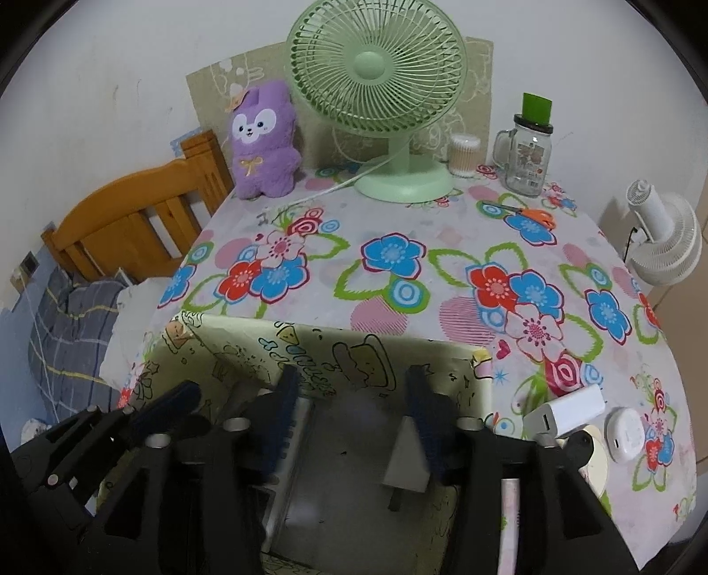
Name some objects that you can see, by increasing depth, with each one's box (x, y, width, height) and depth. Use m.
glass mason jar mug: [493, 114, 60, 83], 0.331 m
orange scissors: [483, 201, 73, 29], 0.340 m
purple plush toy: [231, 80, 71, 119], 0.395 m
cotton swab container: [448, 134, 37, 43], 0.398 m
white pillow: [99, 278, 72, 113], 0.408 m

